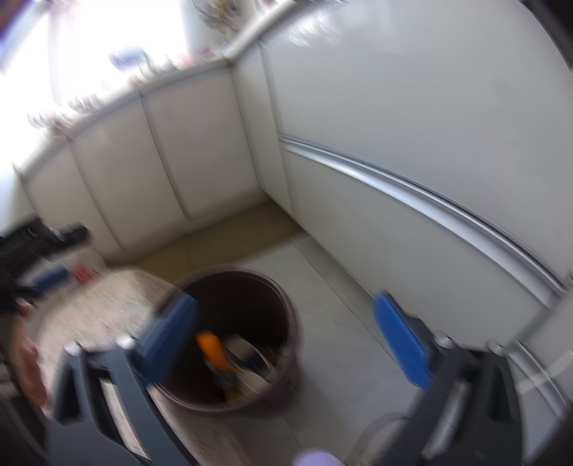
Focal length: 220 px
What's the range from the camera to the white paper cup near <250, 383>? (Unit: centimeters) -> 36.5cm.
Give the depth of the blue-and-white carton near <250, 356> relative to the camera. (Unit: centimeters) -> 40.5cm.
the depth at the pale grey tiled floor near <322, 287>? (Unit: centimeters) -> 66.8cm.
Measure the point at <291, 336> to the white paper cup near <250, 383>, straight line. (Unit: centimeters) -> 21.1cm.
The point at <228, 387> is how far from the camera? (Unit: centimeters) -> 39.6cm.
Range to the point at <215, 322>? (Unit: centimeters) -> 43.5cm.
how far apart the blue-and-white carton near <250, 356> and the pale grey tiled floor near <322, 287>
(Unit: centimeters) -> 33.4cm.
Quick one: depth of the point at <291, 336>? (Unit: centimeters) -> 26.2cm.
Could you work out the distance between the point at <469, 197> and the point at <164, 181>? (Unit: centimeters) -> 104.4cm.
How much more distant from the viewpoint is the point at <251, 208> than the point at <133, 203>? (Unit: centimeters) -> 29.1cm.
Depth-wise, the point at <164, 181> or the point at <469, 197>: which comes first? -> The point at <469, 197>.
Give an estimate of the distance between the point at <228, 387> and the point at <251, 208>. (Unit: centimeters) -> 88.2cm.
